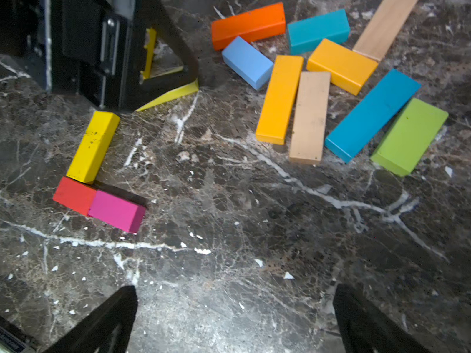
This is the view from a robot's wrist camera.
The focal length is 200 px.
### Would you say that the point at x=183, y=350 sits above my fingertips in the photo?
No.

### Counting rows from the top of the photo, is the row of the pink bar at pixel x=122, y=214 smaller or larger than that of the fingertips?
The row number is smaller for the pink bar at pixel x=122, y=214.

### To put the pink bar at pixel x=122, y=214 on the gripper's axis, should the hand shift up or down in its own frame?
In the gripper frame, the vertical direction toward the pink bar at pixel x=122, y=214 is down.

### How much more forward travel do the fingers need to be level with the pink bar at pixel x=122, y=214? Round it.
That'd be 0.12 meters.

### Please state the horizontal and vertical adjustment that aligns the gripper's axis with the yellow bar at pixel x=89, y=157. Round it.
Just 0.18 meters left and 0.00 meters up.

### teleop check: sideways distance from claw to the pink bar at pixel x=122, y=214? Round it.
0.12 meters left, roughly.

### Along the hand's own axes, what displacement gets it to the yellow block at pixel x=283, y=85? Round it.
Move the gripper 0.05 meters right, 0.08 meters up and 0.17 meters forward.

